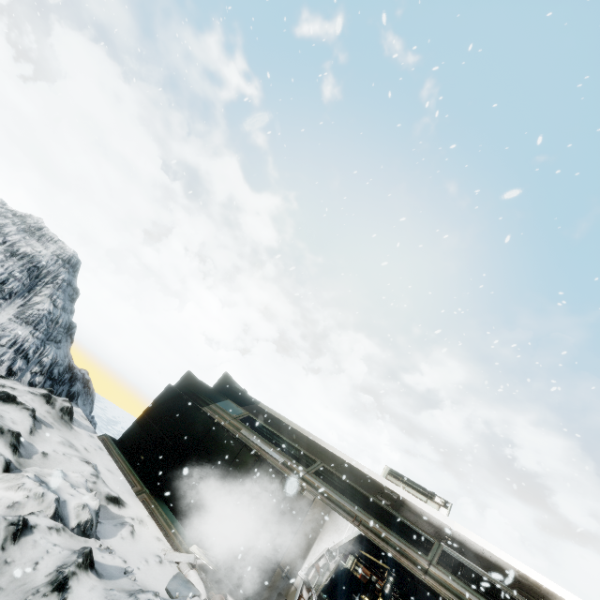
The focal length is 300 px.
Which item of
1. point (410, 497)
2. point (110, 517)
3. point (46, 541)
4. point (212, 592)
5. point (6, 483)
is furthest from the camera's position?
point (410, 497)

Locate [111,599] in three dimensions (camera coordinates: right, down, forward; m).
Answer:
(-2.77, 4.39, 4.40)

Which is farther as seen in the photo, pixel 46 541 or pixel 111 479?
pixel 111 479

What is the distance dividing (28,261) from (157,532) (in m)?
11.4

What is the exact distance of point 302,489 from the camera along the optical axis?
829 centimetres

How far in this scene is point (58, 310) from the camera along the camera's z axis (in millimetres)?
12688

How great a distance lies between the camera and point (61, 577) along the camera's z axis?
167 inches

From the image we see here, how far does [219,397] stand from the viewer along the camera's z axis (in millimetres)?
12758

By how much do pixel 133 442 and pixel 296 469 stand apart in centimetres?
662

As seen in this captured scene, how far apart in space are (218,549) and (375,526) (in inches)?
161

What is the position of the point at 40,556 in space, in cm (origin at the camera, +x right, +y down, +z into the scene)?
(-391, 387, 452)

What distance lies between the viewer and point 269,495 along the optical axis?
828 cm

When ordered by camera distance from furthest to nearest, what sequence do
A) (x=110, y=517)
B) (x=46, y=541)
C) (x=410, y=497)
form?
(x=410, y=497)
(x=110, y=517)
(x=46, y=541)

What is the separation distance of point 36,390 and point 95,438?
264 cm

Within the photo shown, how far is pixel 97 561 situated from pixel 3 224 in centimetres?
1391

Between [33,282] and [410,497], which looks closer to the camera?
[410,497]

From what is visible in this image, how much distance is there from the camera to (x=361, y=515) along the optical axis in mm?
7707

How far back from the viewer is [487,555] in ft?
25.9

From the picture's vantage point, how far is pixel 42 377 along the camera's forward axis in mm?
11234

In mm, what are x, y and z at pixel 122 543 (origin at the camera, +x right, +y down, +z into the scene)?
(-3831, 5246, 6469)

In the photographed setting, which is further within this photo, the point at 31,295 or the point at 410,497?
the point at 31,295

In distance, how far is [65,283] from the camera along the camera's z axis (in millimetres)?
13219

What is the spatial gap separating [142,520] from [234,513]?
7.64ft
